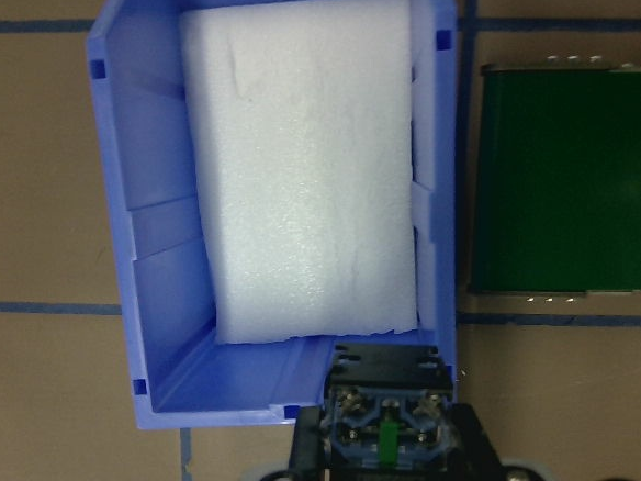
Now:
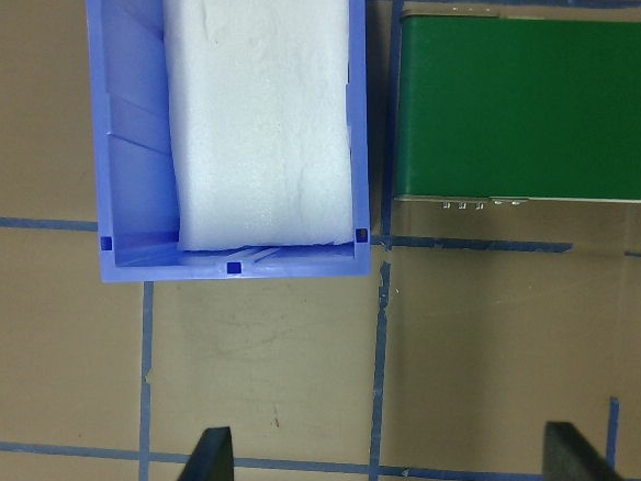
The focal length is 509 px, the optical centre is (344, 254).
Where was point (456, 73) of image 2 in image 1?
[551, 145]
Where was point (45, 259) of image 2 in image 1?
[65, 345]
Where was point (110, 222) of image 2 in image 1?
[143, 362]
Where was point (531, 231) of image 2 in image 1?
[621, 304]
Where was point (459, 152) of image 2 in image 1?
[553, 241]
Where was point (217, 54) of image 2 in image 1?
[251, 115]
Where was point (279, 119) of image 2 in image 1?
[328, 191]
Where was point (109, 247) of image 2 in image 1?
[143, 391]
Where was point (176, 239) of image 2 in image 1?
[213, 329]
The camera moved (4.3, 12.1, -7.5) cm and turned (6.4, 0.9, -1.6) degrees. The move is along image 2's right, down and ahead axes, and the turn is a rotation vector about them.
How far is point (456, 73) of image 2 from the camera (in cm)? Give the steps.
In image 1: (551, 145)
Lens distortion: small
Corrected for the turn = (551, 145) rotated by (-6.4, -0.9, 1.6) degrees = (540, 209)
Shift in y = 209 - 73 = 136 px
Pixels from centre = 209 - 254 = -45 px
Depth = (focal length * move down - pixels from centre * move ahead) / shift = (509 * 12.1 - (-45) * (-7.5)) / 136 = (6158.9 - 337.5) / 136 = 5821.4 / 136 = 42.8 cm
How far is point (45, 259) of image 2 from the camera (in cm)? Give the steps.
In image 1: (65, 345)
Lens distortion: small
Corrected for the turn = (65, 345) rotated by (-6.4, -0.9, 1.6) degrees = (44, 398)
Shift in y = 398 - 259 = 139 px
Pixels from centre = 398 - 254 = 144 px
Depth = (focal length * move down - pixels from centre * move ahead) / shift = (509 * 12.1 - 144 * (-7.5)) / 139 = (6158.9 - (-1080)) / 139 = 7238.9 / 139 = 52.1 cm
